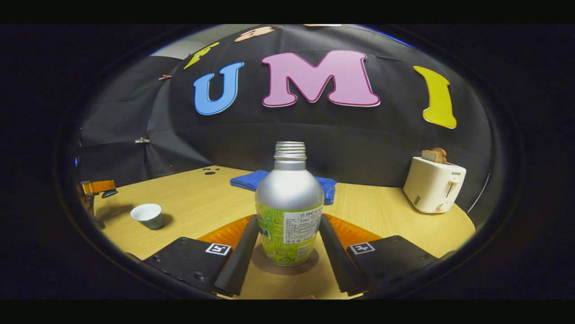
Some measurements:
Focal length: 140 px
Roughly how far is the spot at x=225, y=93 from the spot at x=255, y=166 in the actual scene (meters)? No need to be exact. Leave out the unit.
0.38

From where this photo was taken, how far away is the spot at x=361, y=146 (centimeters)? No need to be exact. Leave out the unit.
38

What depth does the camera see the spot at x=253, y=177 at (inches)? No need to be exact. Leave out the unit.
16

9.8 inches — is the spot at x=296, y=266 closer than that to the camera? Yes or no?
yes

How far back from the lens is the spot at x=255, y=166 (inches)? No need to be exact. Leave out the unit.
22

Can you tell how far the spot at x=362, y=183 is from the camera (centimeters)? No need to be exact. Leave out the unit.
44

